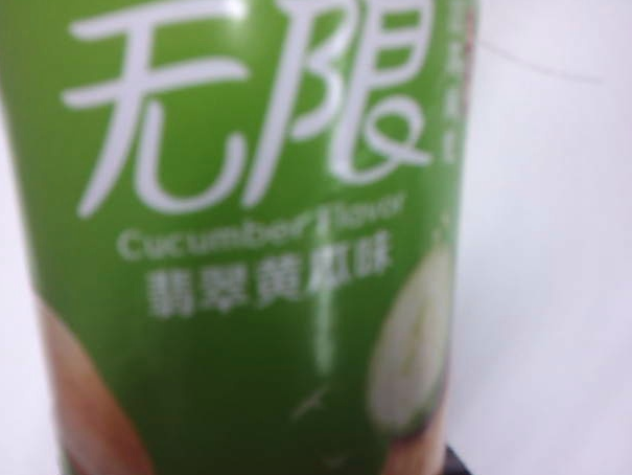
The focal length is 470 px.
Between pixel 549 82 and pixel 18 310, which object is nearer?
pixel 549 82

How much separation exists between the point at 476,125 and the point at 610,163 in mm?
38

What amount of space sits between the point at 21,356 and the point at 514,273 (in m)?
0.166

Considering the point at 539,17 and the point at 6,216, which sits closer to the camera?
the point at 539,17

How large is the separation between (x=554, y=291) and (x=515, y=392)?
3.4 cm

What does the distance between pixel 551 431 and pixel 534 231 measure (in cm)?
6.5

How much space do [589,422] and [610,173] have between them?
0.076m

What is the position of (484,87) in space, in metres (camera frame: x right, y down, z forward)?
(0.046, -0.041, 0.130)

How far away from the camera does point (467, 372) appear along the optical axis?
14.8 cm

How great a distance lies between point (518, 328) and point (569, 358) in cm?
1.8

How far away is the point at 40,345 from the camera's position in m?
0.165

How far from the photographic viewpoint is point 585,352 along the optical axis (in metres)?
0.142

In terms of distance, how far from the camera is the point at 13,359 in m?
0.167

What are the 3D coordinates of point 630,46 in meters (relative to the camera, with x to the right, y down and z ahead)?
(0.082, -0.050, 0.123)

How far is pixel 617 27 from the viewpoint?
12.3 cm

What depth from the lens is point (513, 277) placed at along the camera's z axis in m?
0.140

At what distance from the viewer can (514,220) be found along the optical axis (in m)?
0.137

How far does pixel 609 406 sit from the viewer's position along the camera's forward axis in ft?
0.473

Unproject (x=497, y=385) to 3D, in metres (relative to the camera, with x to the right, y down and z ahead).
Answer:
(0.057, 0.046, 0.147)

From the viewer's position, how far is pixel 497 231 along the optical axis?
0.452 feet
